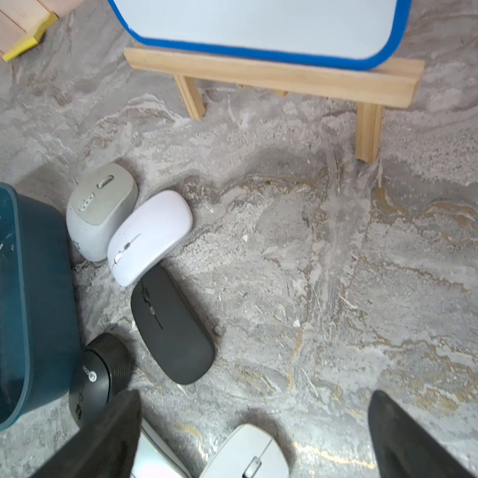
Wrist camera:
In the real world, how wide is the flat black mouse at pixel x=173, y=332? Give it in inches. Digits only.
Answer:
2.4
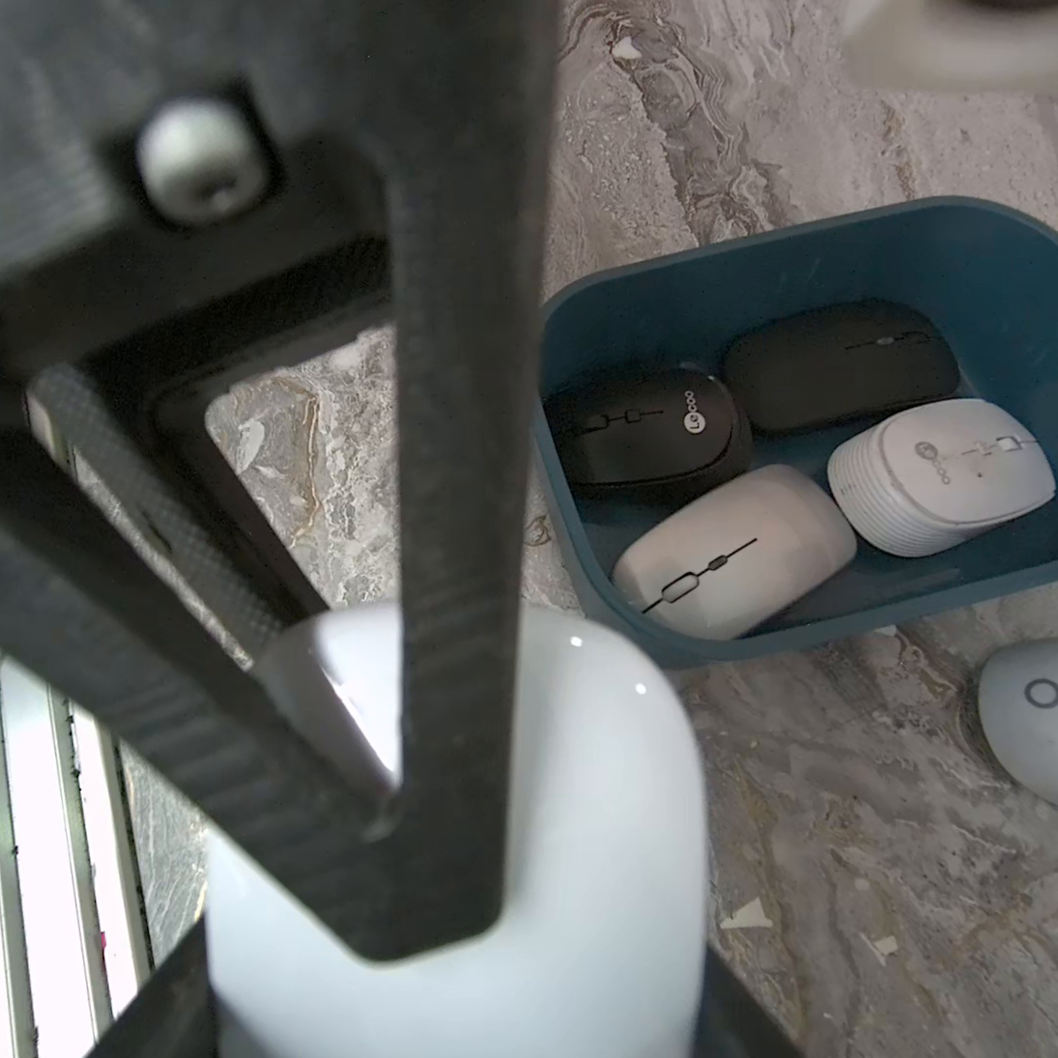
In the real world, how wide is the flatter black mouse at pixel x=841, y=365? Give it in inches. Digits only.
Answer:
2.2
